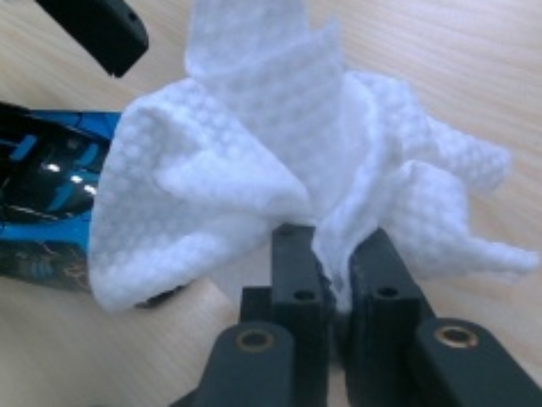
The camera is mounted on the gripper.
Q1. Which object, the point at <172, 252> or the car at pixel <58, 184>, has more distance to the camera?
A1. car at pixel <58, 184>

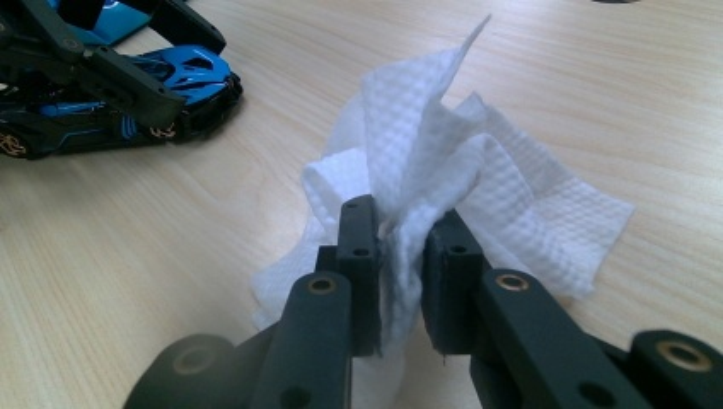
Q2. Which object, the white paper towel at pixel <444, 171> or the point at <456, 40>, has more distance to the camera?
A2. point at <456, 40>

